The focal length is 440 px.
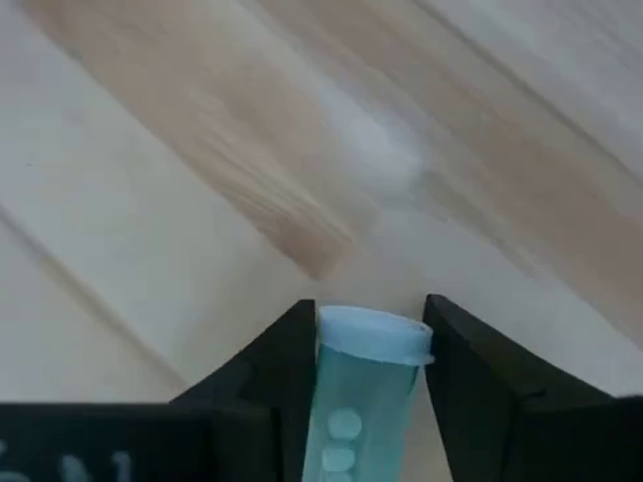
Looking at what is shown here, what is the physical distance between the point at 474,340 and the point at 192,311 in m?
0.077

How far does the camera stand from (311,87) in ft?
0.406

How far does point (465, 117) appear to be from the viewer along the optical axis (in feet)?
0.397

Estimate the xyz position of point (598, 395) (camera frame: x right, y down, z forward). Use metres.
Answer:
(0.039, 0.022, 0.061)

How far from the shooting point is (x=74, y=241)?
0.409 ft

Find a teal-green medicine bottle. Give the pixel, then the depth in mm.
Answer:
(358, 407), 98 mm

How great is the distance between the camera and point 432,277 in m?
0.119

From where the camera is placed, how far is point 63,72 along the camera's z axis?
12.8cm

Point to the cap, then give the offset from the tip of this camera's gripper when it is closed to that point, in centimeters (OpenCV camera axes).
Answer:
(373,336), offset (0.0, 0.1, -1.6)

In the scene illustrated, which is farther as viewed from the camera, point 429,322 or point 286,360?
point 429,322

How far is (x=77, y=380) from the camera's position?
0.122m

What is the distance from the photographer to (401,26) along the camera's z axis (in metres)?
0.123

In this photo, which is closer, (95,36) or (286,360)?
(286,360)

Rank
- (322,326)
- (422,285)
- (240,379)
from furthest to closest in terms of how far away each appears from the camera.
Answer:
1. (422,285)
2. (322,326)
3. (240,379)

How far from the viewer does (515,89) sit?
12.1 cm

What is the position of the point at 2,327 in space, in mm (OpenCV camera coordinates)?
(-92, 25, 124)

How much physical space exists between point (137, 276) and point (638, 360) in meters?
0.139

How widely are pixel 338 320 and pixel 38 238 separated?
0.304ft

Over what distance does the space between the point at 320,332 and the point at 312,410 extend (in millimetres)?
18
